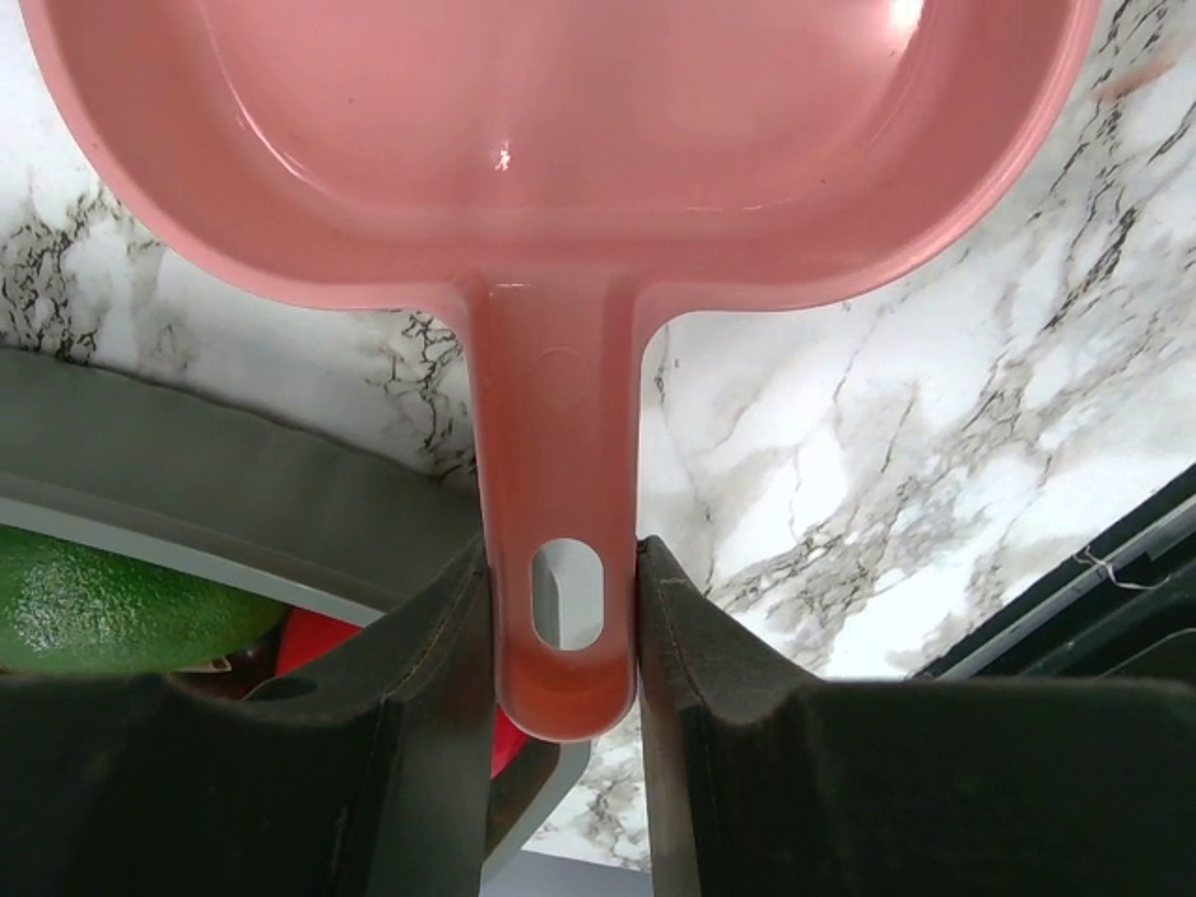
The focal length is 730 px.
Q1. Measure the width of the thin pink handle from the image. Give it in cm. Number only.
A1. 2.4

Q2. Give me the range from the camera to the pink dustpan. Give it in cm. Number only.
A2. 12.6

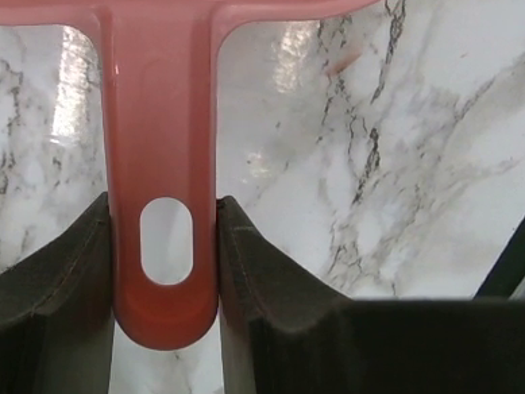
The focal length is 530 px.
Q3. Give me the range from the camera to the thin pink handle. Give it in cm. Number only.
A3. 11.2

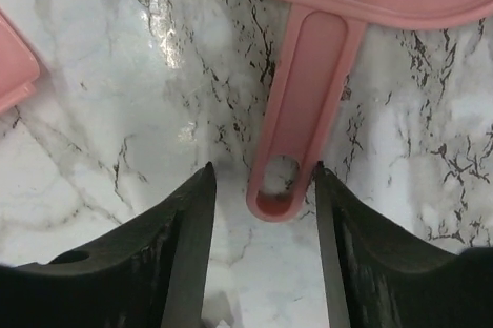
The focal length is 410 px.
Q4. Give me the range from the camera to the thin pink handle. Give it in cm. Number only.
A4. 12.7

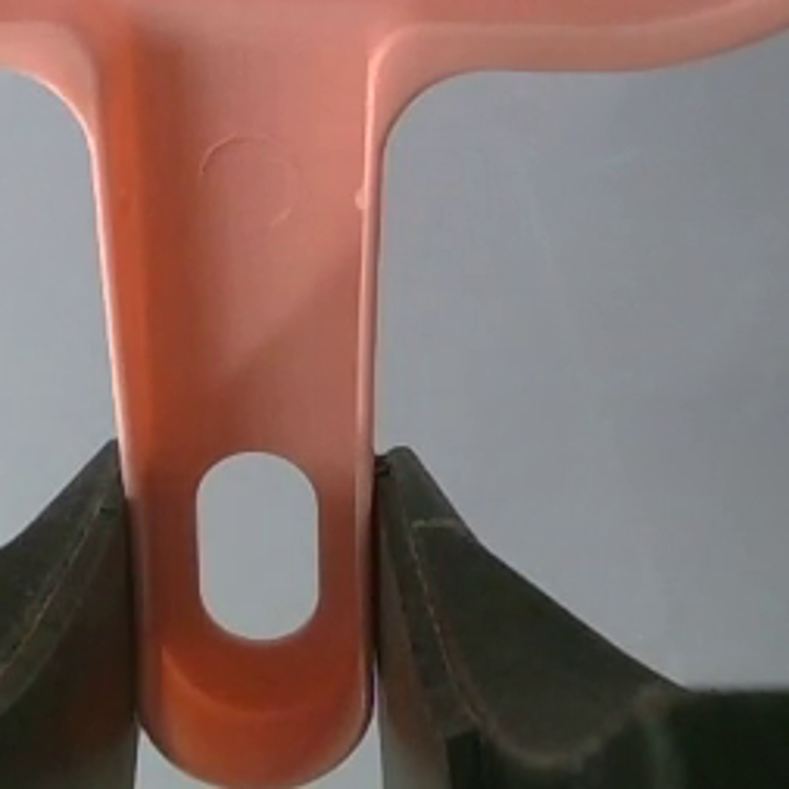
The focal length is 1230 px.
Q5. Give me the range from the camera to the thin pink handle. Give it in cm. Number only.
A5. 11.4

